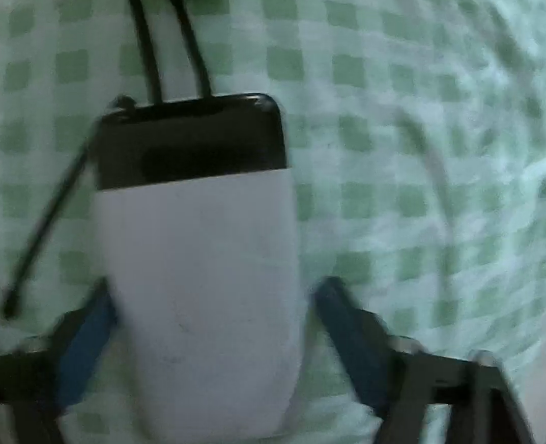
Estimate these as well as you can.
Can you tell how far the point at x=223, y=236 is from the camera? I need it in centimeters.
9.9

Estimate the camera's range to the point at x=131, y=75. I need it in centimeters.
10.1

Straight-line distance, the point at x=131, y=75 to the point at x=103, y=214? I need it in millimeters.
55

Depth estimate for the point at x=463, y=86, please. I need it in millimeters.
130

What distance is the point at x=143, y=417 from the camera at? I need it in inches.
4.7

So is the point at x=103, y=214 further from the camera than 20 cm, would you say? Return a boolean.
False

